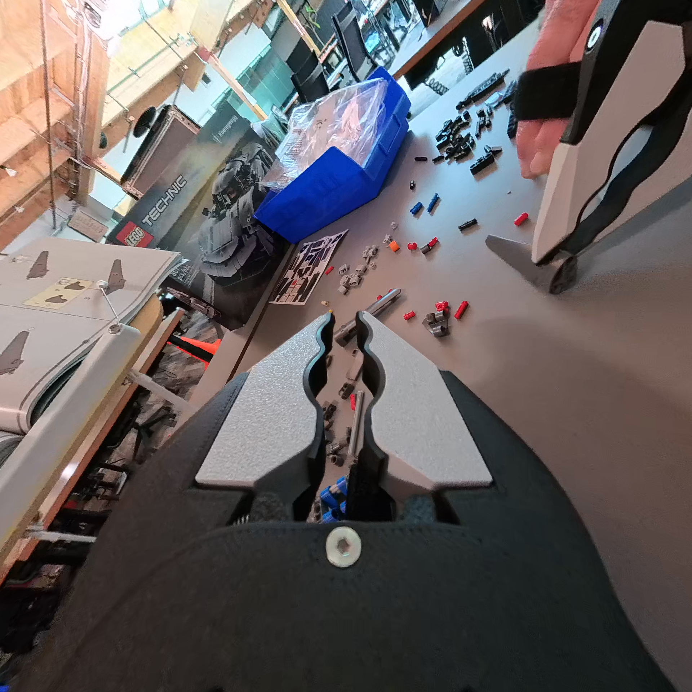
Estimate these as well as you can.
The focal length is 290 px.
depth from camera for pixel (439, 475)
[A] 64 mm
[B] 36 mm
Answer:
A
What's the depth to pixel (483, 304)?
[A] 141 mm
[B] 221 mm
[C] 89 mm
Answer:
B
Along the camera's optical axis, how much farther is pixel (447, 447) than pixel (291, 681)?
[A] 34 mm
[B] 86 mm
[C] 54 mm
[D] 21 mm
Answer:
A
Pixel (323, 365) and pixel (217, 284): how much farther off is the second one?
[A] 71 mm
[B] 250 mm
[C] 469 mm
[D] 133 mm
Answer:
C
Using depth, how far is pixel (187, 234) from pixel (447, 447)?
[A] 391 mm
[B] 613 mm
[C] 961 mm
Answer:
B
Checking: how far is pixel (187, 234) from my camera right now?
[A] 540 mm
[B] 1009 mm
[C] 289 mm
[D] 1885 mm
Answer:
A
